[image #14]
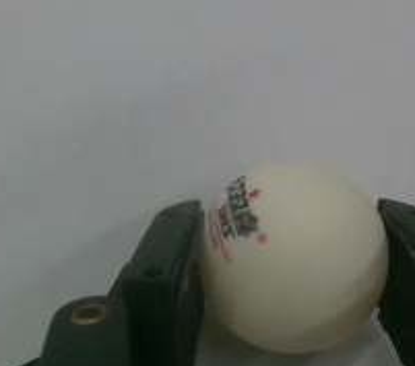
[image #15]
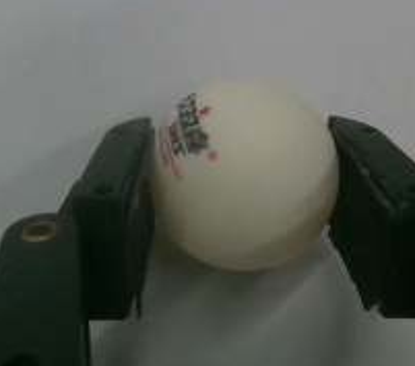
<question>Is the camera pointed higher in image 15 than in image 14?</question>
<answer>No.</answer>
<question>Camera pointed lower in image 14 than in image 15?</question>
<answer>No.</answer>
